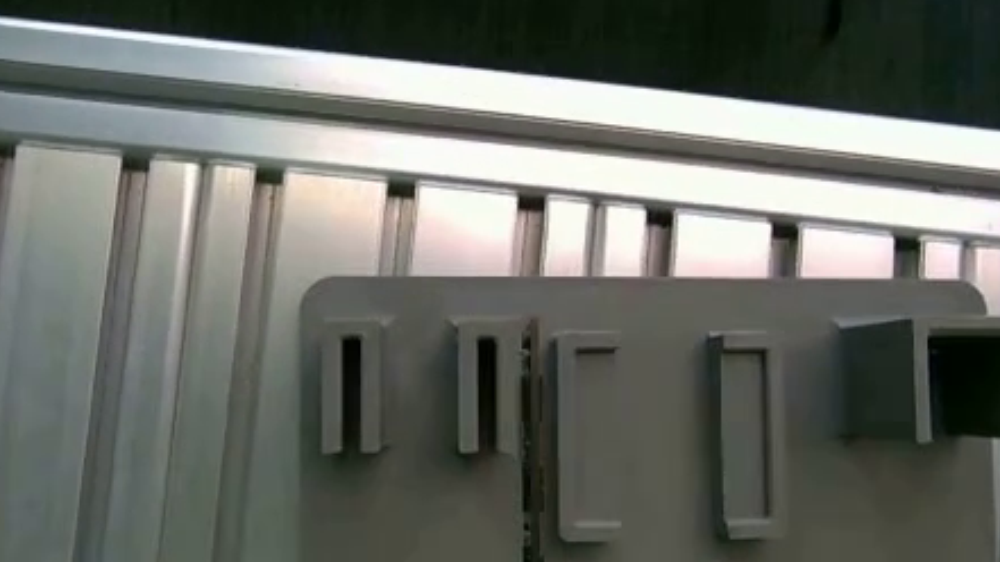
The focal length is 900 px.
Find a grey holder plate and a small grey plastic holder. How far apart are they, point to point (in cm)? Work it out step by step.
Grey holder plate: at (731, 538), depth: about 25.2 cm
Small grey plastic holder: at (917, 363), depth: about 22.9 cm
Difference in the image plane: about 6.5 cm
Depth difference = 25.2 - 22.9 = 2.3 cm
Total distance = sqrt(difference in the image plane^2 + depth difference^2) = sqrt(6.5^2 + 2.3^2) = 6.9 cm
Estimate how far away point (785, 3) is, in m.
1.154
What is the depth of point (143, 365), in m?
0.262
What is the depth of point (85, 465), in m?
0.259
